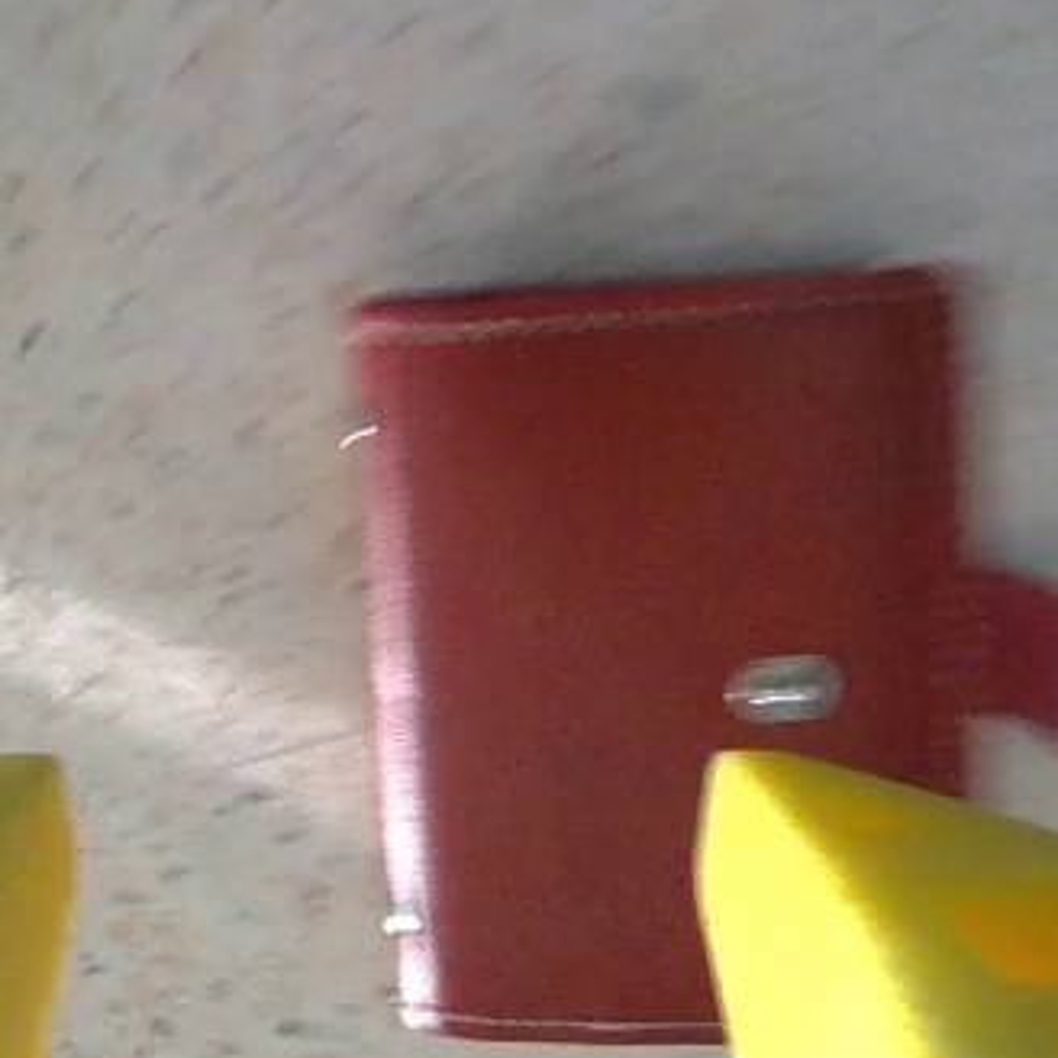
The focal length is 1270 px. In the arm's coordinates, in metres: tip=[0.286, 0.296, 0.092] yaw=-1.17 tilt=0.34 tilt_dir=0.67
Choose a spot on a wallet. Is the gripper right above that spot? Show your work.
Wallet: pixel (669, 624)
Where the gripper would land: (433, 538)
Offset right in the picture ≈ 0.030 m
Offset up in the picture ≈ -0.011 m
Picture right, in the arm's axes = (cos(yaw), sin(yaw)) = (cos(-1.17), sin(-1.17)) = (0.390, -0.921)
Picture up, in the arm's axes = (-sin(yaw), cos(yaw)) = (0.921, 0.390)
Move = offset right × picture right + offset up × picture up = 0.030 × (0.390, -0.921) + (-0.011) × (0.921, 0.390) = (0.002, -0.032) m
New position = tip + move = (0.286, 0.296) + (0.002, -0.032) = (0.288, 0.264) m
Distance to move = √(0.002² + (-0.032)²) = 0.032 m
Lined up (within 0.02 m)? 0.032 ≥ 0.02, so no
